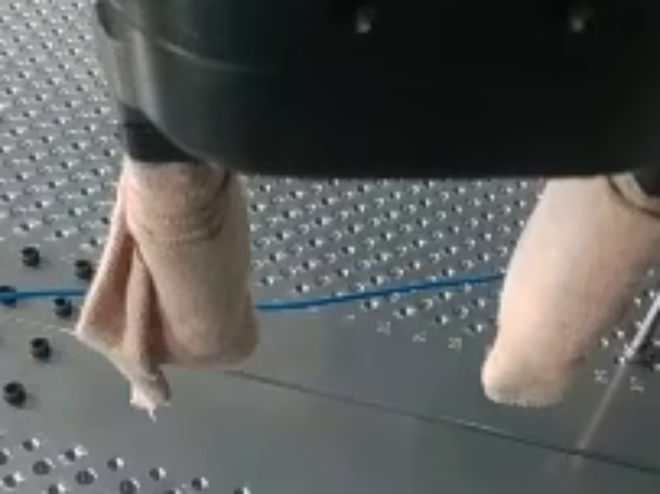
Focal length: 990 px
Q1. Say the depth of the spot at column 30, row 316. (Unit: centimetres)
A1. 50.9

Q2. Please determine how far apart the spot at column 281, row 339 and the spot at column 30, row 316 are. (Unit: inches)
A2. 5.1

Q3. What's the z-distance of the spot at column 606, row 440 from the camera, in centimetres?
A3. 50.1

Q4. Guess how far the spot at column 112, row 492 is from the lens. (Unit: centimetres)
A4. 44.0

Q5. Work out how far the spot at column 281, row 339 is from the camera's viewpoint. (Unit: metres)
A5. 0.522

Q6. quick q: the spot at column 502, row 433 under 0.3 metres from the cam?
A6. no

